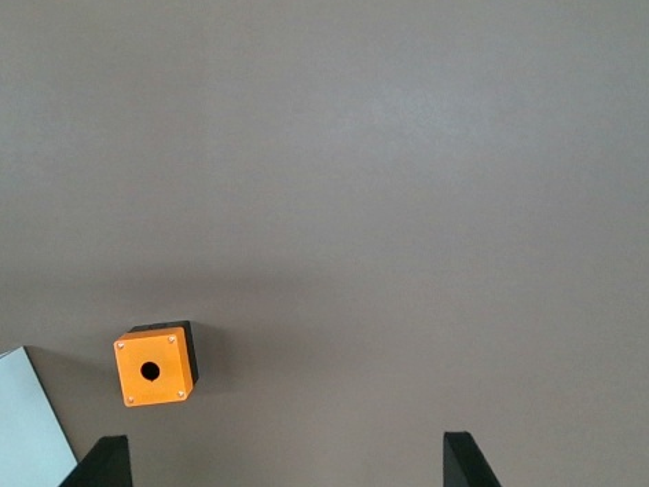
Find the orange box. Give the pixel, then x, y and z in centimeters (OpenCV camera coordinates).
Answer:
(154, 363), at (-19.3, 13.7, 60.2)

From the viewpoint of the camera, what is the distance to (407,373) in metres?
0.656

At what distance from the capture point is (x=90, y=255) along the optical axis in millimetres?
639

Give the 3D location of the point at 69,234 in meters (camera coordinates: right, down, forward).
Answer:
(-0.307, -0.011, 0.636)

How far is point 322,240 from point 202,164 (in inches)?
6.56

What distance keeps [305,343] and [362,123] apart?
272 millimetres

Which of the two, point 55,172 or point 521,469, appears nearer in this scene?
point 55,172

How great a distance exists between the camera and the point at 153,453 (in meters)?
0.671

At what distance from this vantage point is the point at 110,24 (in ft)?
1.989

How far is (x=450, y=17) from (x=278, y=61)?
201mm

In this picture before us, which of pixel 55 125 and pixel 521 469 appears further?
pixel 521 469

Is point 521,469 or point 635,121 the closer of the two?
point 635,121

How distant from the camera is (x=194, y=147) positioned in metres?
0.623

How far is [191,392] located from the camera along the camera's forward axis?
0.660 meters

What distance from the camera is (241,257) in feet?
2.096

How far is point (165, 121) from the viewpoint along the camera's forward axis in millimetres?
619

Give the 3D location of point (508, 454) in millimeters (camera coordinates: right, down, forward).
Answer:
(232, 267, 668)

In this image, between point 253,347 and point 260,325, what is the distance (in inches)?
1.15
